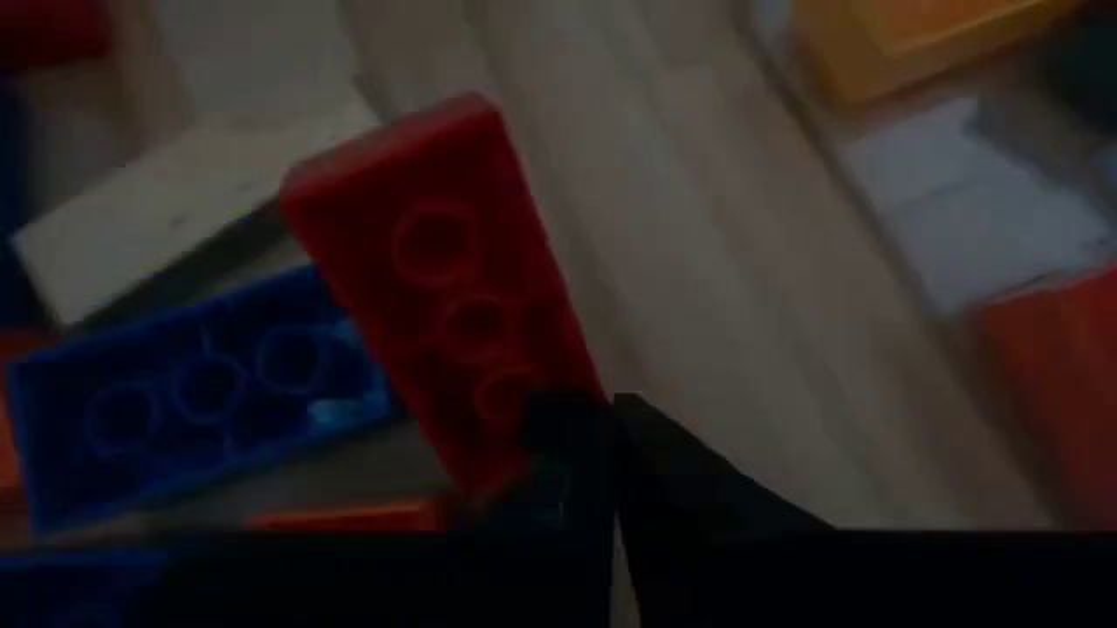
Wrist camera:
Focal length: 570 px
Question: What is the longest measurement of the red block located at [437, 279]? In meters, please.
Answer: 0.05 meters

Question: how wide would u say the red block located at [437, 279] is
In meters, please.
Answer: 0.03 meters

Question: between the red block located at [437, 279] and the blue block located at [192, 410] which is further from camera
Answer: The blue block

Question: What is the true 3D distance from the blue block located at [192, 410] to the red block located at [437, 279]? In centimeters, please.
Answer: 6 centimeters

